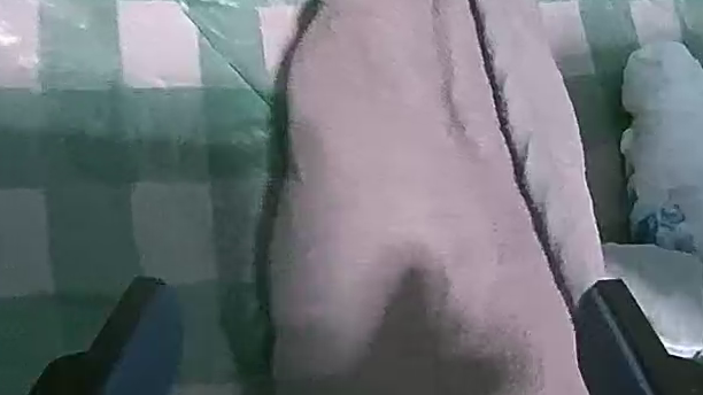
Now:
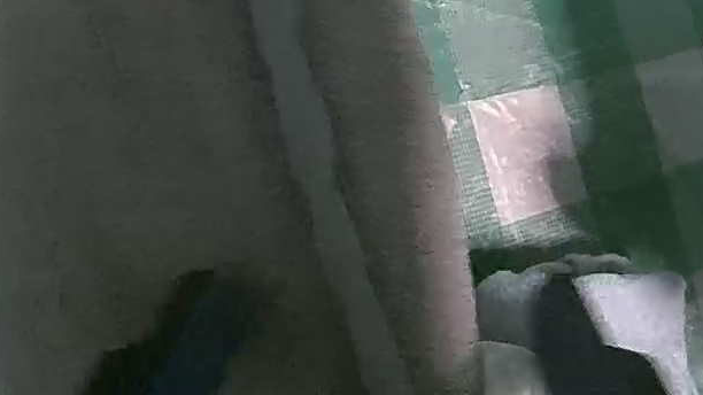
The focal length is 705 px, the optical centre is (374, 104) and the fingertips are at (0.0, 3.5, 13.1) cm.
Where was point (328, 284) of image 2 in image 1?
[531, 237]
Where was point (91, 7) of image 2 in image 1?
[391, 47]
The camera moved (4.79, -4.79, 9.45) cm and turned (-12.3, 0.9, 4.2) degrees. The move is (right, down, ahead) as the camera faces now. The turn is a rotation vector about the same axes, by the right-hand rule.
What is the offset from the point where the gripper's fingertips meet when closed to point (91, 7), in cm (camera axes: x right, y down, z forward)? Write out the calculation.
Match in image 1: (391, 47)
Lens distortion: too large to triangulate
Depth: about 11.4 cm
Right of the camera: about -4.9 cm
Down from the camera: about -1.7 cm
Offset = (right, down, depth) - fingertips = (-4.9, -1.7, 11.4) - (0.0, 3.5, 13.1) = (-4.9, -5.2, -1.7) cm
If I closed now, would that point be between the fingertips? no
